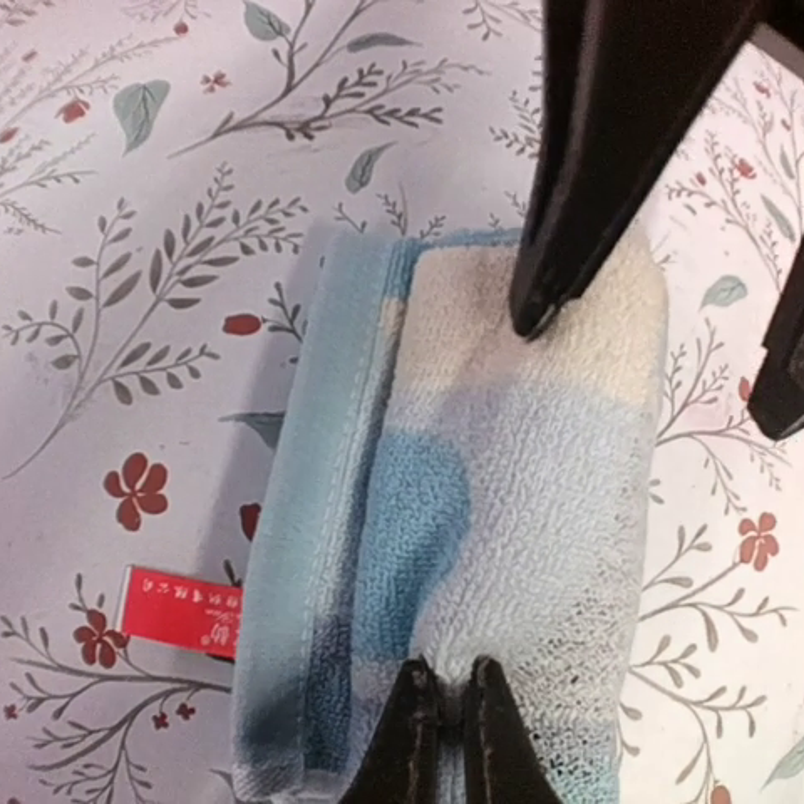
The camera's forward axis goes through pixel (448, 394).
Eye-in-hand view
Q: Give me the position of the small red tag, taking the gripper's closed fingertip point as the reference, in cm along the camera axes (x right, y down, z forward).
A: (-6.1, -0.4, 1.6)
